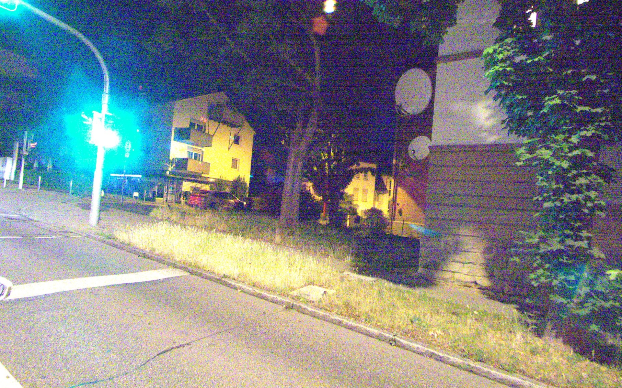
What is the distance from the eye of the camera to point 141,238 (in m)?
7.29

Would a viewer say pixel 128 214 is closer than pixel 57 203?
Yes

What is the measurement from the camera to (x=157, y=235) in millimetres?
7187

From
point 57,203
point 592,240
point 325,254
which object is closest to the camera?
point 592,240

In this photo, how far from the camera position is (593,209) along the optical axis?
357cm

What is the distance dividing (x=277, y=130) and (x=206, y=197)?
6.61m

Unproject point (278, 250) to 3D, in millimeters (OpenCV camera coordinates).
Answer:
(-933, 1246, 8733)

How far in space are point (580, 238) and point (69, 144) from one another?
1947 inches

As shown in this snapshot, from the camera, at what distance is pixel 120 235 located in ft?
25.4

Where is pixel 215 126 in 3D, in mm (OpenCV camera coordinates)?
(-10155, -7637, 33376)

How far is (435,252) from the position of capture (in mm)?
7088

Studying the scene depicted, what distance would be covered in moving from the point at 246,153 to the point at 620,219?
35.1 metres

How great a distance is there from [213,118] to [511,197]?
30.6 meters

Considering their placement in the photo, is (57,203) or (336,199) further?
(336,199)

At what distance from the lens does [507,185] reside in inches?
257

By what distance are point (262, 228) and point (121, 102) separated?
32795 millimetres

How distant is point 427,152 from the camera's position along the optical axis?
26.4ft

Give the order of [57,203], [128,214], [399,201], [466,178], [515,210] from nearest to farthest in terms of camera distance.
[515,210] → [466,178] → [128,214] → [57,203] → [399,201]

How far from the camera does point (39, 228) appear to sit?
8.26 metres

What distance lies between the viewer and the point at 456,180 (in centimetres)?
705

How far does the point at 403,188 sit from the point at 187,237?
17225mm

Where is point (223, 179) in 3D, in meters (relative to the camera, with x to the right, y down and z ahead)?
(-8.64, -2.21, 31.06)

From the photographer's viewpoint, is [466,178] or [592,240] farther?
[466,178]
